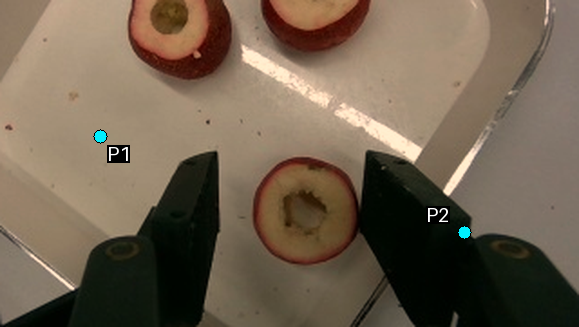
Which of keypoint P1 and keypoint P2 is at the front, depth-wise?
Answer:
Keypoint P2
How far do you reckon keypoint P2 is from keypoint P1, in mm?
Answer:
Around 113 mm
